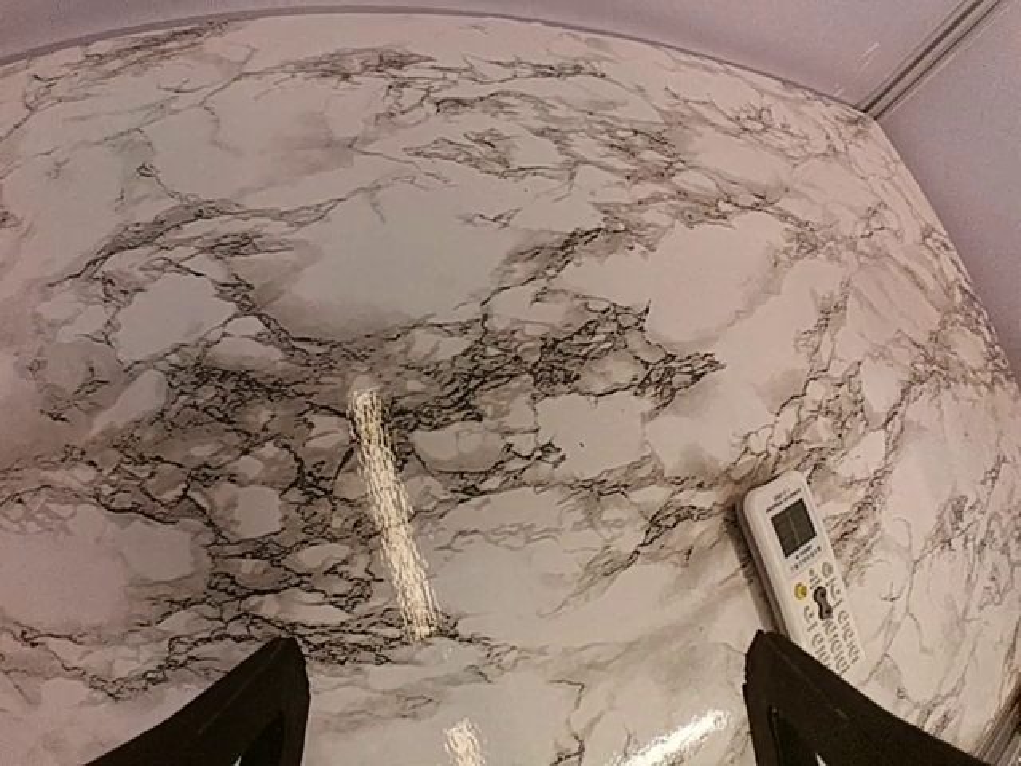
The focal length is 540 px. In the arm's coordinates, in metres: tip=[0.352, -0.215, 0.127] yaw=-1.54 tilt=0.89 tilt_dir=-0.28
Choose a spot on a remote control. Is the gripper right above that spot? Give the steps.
Remote control: pixel (782, 522)
Where the gripper would land: (422, 642)
Error right in the picture ~ 0.175 m
Error up in the picture ~ 0.049 m
Picture right, in the arm's axes = (cos(yaw), sin(yaw)) = (cos(-1.54), sin(-1.54)) = (0.031, -1.000)
Picture up, in the arm's axes = (-sin(yaw), cos(yaw)) = (1.000, 0.031)
Move = error right * picture right + error up * picture up = 0.175 * (0.031, -1.000) + 0.049 * (1.000, 0.031) = (0.054, -0.173) m
New position = tip + move = (0.352, -0.215) + (0.054, -0.173) = (0.406, -0.388) m
Length of the move = sqrt(0.054**2 + (-0.173)**2) = 0.181 m
Lined up (within 0.02 m)? 0.181 >= 0.02, so no
